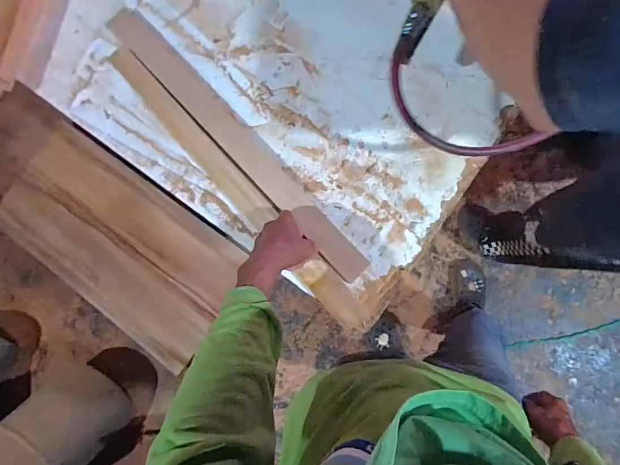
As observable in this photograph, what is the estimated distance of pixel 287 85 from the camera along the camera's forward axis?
0.725m

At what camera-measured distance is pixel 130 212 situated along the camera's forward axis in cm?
164.7

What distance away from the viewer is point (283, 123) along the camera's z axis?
2.342 ft

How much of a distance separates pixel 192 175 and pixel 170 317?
3.461ft

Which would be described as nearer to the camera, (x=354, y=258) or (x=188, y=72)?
(x=354, y=258)

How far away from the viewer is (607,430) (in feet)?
3.885

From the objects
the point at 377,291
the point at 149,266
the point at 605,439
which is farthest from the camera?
the point at 149,266

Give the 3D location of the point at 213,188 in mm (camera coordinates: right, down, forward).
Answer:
(-173, -81, 725)

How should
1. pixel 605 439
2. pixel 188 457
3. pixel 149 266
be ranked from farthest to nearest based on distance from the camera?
pixel 149 266, pixel 605 439, pixel 188 457

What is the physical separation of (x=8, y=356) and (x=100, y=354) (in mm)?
553

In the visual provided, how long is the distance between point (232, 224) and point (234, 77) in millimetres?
280

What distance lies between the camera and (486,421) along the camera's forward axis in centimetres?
28.5

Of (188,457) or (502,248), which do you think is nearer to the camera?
(188,457)

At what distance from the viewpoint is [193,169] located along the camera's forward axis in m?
0.734

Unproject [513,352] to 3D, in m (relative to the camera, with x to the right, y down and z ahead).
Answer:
(0.719, 0.423, 1.287)

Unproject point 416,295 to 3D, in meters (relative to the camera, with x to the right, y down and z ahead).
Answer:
(0.396, 0.234, 1.389)

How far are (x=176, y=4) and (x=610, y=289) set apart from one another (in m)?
1.548

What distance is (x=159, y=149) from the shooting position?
75.2cm

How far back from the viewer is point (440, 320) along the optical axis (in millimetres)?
1382

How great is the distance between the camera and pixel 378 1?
0.697 metres

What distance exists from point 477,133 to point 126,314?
146.6cm

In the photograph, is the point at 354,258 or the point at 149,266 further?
the point at 149,266

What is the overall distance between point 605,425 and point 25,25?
1.907m
